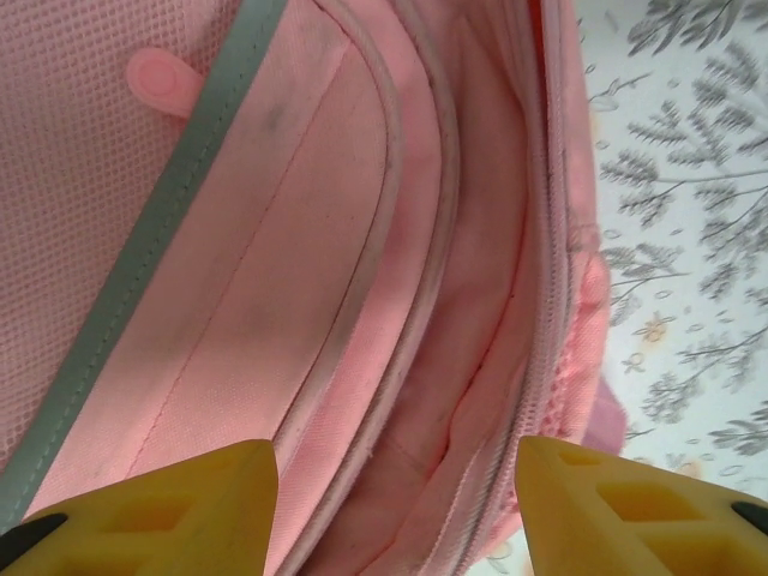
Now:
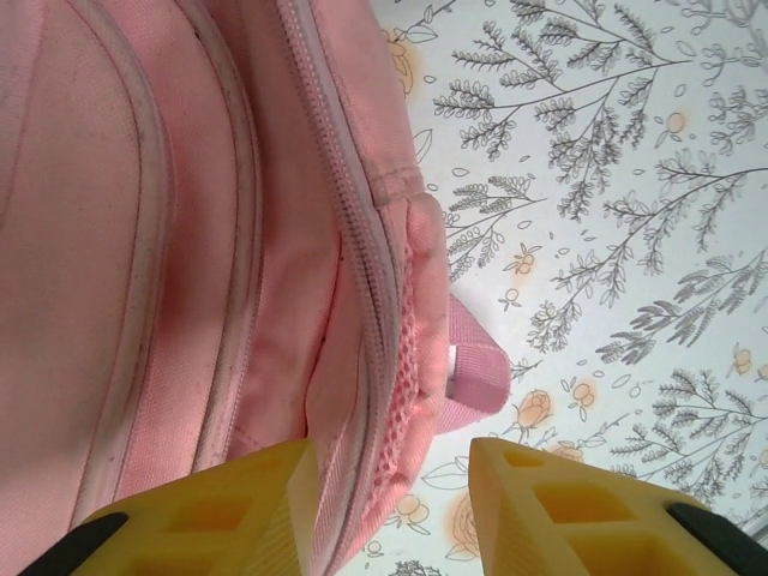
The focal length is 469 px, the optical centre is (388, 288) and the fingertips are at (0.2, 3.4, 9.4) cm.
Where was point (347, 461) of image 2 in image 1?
[480, 480]
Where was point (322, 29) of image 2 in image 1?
[562, 90]
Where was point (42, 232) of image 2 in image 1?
[293, 229]
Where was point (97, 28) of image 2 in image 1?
[378, 74]
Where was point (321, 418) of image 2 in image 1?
[462, 436]
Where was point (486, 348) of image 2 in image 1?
[607, 404]
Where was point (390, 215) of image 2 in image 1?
[576, 262]
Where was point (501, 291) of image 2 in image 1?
[626, 353]
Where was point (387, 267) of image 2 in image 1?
[562, 306]
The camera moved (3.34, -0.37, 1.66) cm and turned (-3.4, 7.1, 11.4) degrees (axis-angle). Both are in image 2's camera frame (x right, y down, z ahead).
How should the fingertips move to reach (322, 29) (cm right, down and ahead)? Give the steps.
In image 1: (562, 90)
Lens distortion: small
With the camera's turn undone = (562, 90) rotated by (3.4, -7.1, -11.4) degrees = (458, 39)
Shift in x = 458 - 322 = 136 px
Pixels from centre = 458 - 388 = 70 px
Depth = (focal length * move right - pixels from centre * move ahead) / shift = (469 * 3.34 - 70 * 1.66) / 136 = (1566.46 - 116.2) / 136 = 1450.26 / 136 = 10.7 cm
Right of the camera = (x - centre x) * depth / focal length = (322 - 388) * 10.7 / 469 = -1.5 cm
Down from the camera = (y - centre y) * depth / focal length = (29 - 288) * 10.7 / 469 = -5.9 cm
Offset = (right, down, depth) - fingertips = (-1.5, -5.9, 10.7) - (0.2, 3.4, 9.4) = (-1.7, -9.3, 1.3) cm
Would closing now pinch that exact spot? no
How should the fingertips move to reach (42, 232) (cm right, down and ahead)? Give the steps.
In image 1: (293, 229)
Lens distortion: small
With the camera's turn undone = (293, 229) rotated by (3.4, -7.1, -11.4) degrees = (217, 225)
Shift in x = 217 - 42 = 175 px
Pixels from centre = 217 - 388 = -171 px
Depth = (focal length * move right - pixels from centre * move ahead) / shift = (469 * 3.34 - (-171) * 1.66) / 175 = (1566.46 - (-283.86)) / 175 = 1850.32 / 175 = 10.6 cm
Right of the camera = (x - centre x) * depth / focal length = (42 - 388) * 10.6 / 469 = -7.8 cm
Down from the camera = (y - centre y) * depth / focal length = (232 - 288) * 10.6 / 469 = -1.3 cm
Offset = (right, down, depth) - fingertips = (-7.8, -1.3, 10.6) - (0.2, 3.4, 9.4) = (-8.0, -4.7, 1.2) cm
Would closing now pinch that exact spot? no
